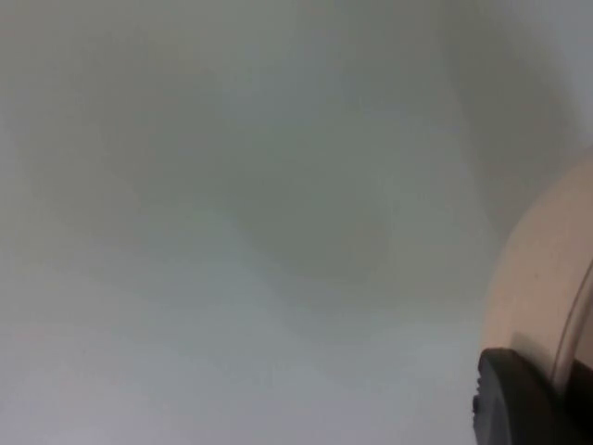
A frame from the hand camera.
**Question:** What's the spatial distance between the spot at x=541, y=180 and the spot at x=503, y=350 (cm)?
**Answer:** 13.1 centimetres.

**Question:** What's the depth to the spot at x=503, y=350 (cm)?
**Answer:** 14.2 centimetres.

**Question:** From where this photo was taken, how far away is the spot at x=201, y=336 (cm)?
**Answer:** 24.4 centimetres.

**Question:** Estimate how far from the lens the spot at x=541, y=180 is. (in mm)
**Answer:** 249 millimetres.

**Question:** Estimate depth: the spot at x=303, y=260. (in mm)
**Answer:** 244 millimetres.

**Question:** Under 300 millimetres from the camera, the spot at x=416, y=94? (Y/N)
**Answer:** Y.

